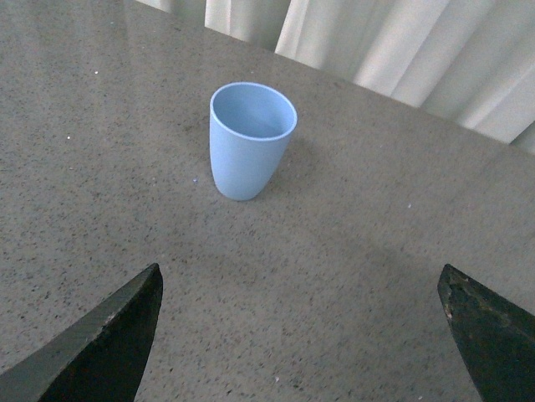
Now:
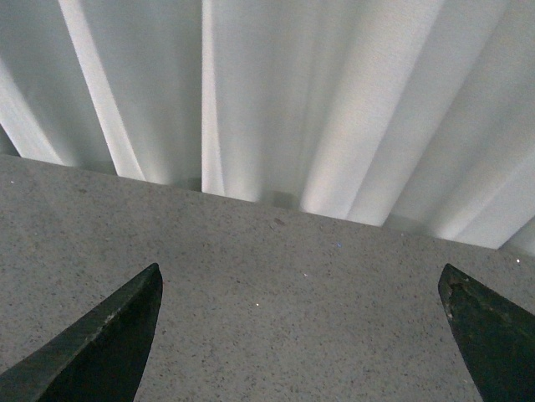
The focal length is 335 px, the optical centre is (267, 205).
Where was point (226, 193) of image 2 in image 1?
[296, 54]
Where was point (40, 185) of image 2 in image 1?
[141, 19]
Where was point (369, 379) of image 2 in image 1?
[397, 187]
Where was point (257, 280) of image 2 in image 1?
[317, 115]
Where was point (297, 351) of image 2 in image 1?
[345, 159]
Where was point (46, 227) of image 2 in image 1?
[149, 46]
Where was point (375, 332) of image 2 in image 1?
[405, 164]
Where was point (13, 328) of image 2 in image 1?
[133, 98]
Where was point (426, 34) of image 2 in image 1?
out of view
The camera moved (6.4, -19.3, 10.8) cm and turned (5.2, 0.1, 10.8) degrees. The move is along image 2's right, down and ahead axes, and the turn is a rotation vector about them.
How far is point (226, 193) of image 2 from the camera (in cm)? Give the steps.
In image 1: (296, 54)
Lens distortion: small
With the camera's turn undone = (296, 54) rotated by (-5.2, -0.1, -10.8) degrees = (269, 87)
Disparity in y = 87 - 193 = -106 px
Pixels from centre = 87 - 205 = -118 px
Depth = (focal length * move down - pixels from centre * move ahead) / disparity = (335 * (-19.3) - (-118) * 10.8) / (-106) = (-6465.5 - (-1274.4)) / (-106) = -5191.1 / (-106) = 49.0 cm
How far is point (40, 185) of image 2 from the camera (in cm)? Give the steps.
In image 1: (141, 19)
Lens distortion: small
With the camera's turn undone = (141, 19) rotated by (-5.2, -0.1, -10.8) degrees = (117, 82)
Disparity in y = 82 - 185 = -103 px
Pixels from centre = 82 - 205 = -123 px
Depth = (focal length * move down - pixels from centre * move ahead) / disparity = (335 * (-19.3) - (-123) * 10.8) / (-103) = (-6465.5 - (-1328.4)) / (-103) = -5137.1 / (-103) = 49.9 cm
